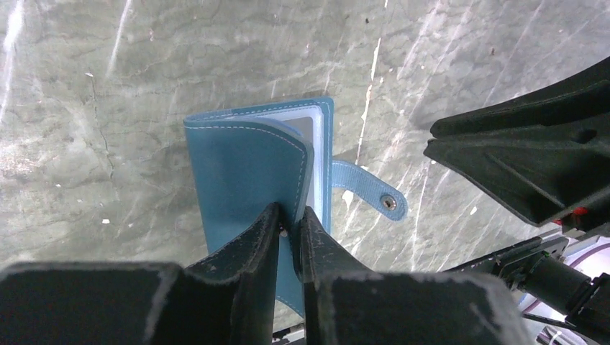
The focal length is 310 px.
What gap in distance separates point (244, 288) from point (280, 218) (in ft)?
0.237

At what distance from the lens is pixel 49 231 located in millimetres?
139

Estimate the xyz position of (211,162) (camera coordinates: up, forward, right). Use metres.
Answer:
(0.006, 0.143, -0.043)

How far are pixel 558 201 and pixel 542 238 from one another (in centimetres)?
37.4

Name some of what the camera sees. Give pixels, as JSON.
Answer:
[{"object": "snap", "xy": [375, 194]}]

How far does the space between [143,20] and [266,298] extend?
119 millimetres

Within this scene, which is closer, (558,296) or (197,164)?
(197,164)

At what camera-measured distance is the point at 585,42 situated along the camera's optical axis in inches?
12.08

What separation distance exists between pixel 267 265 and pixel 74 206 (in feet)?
0.346

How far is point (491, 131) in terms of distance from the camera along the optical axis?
178 millimetres

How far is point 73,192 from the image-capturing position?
137 mm

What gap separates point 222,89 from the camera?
15.2 centimetres

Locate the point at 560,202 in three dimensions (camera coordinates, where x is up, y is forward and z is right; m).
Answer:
(-0.015, 0.168, 0.140)

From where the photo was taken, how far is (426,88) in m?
0.221

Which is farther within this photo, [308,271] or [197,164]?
[197,164]

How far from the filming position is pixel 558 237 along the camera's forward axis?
0.494 meters

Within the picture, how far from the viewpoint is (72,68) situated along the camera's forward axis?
121 millimetres

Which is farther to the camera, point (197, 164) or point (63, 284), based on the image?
point (197, 164)
